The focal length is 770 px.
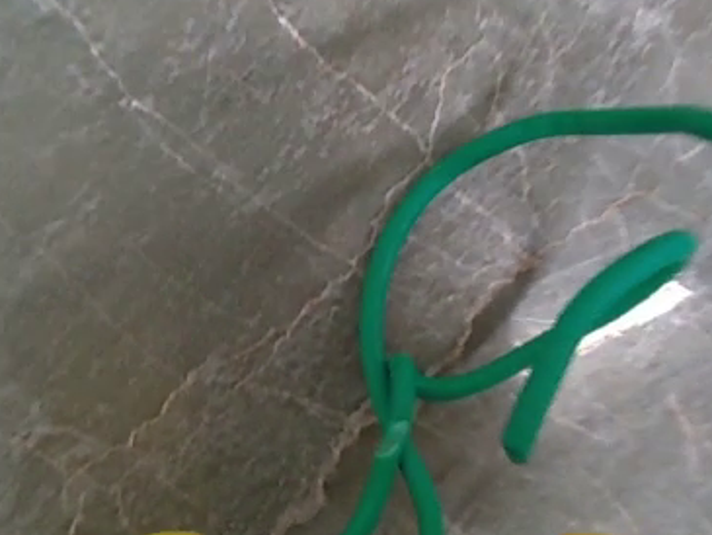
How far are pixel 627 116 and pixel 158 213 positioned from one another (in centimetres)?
6.0

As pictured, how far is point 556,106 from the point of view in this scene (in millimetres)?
98

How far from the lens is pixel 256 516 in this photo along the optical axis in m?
0.102

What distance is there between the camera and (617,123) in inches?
3.89

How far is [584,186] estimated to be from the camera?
10.0cm

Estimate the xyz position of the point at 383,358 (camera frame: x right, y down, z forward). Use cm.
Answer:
(0.4, 1.2, 9.9)

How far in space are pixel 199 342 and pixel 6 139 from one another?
32mm

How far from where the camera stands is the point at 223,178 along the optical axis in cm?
9.3

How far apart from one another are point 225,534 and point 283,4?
0.222 feet

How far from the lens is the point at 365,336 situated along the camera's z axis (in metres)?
0.098

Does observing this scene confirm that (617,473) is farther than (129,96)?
Yes

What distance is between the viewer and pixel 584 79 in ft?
0.320

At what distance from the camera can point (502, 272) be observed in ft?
0.331

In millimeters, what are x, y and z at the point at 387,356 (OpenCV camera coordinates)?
(4, 12, 100)

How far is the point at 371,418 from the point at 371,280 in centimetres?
1.9

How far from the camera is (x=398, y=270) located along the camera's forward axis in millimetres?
98

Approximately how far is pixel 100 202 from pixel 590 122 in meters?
0.061

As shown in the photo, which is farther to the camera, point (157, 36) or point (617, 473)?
point (617, 473)

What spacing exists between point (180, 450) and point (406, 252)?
39 mm

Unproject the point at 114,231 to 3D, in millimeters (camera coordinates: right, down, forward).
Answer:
(-29, -4, 92)
